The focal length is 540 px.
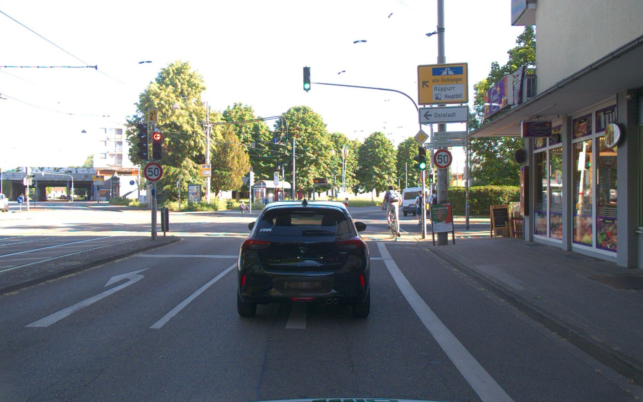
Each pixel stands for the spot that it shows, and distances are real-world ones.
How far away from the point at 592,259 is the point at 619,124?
277 centimetres

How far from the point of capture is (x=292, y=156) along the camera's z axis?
73539mm

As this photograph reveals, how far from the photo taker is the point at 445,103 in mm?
16873

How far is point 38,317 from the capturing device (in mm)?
6664

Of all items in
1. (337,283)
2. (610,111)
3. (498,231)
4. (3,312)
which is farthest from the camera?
(498,231)

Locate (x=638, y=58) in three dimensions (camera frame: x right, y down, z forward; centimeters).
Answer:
(445, -190, 772)

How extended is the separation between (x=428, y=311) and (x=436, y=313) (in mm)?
210

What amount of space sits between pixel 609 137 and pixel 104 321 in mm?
9493

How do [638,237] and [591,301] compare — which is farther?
[638,237]

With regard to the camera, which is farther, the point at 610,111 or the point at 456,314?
the point at 610,111

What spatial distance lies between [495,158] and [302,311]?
36287 mm

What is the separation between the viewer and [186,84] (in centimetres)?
5806

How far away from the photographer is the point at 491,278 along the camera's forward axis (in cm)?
952

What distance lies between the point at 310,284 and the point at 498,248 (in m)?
9.17

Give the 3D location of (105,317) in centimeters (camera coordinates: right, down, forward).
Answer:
(-275, 142, 673)

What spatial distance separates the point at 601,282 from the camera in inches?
329

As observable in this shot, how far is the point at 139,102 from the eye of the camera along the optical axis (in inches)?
2320

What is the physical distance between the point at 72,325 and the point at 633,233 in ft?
31.0

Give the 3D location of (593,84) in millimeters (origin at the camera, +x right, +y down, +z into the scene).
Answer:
(4719, -1906, 9566)

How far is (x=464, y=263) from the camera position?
38.1ft

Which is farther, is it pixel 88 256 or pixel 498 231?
pixel 498 231

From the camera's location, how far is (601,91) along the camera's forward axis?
1033cm

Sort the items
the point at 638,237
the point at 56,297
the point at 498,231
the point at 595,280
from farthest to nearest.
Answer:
the point at 498,231, the point at 638,237, the point at 595,280, the point at 56,297
